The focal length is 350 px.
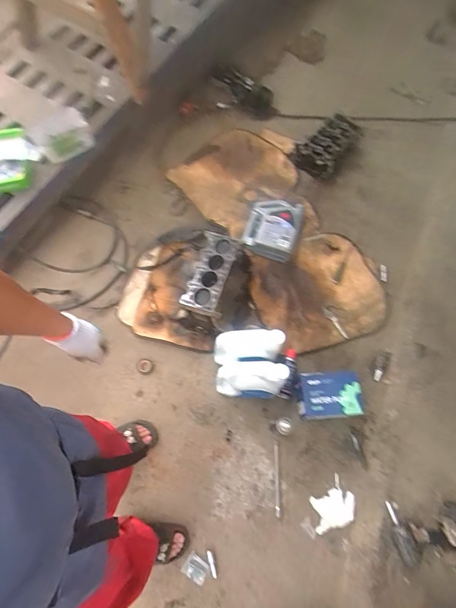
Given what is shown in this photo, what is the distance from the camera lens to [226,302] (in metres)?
1.490

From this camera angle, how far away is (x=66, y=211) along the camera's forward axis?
67.56 inches

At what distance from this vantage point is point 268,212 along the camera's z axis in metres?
1.623

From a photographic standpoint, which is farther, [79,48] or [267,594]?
[79,48]

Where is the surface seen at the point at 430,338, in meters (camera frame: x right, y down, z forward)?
(0.825, 0.140, 1.438)

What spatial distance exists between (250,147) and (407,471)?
1.680 m

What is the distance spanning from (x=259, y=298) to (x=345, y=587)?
1.057m

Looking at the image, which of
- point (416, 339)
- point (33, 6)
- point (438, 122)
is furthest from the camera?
point (438, 122)

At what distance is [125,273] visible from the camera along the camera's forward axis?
1.584 m

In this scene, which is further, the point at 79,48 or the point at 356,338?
the point at 79,48

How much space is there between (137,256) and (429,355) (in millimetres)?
1313

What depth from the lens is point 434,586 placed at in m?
1.151

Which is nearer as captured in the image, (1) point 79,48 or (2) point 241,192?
(2) point 241,192

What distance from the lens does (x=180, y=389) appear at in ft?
4.541

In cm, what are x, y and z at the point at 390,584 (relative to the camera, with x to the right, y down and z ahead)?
(53.2, 91.7, 115.3)

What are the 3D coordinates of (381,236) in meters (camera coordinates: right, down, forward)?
(0.734, -0.324, 1.693)

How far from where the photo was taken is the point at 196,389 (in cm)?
138.6

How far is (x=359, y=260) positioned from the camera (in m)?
1.581

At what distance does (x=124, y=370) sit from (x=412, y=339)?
3.837 feet

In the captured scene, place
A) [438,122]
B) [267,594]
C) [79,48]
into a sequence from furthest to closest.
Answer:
1. [79,48]
2. [438,122]
3. [267,594]

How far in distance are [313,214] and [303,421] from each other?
0.931m

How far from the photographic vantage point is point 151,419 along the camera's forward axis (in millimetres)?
1342

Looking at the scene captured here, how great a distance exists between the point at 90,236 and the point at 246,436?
1.139m
